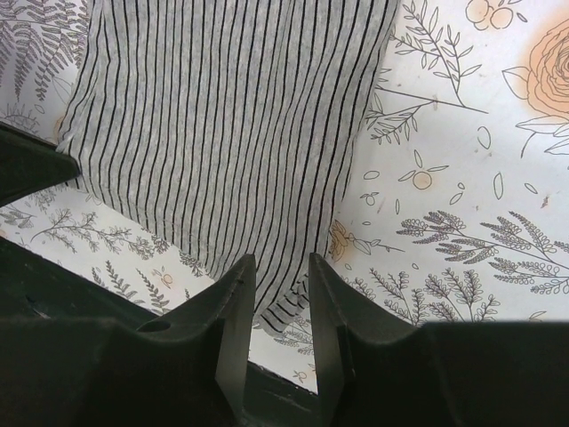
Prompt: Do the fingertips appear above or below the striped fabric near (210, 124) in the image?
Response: Below.

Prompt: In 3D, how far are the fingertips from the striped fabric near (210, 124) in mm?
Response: 99 millimeters.

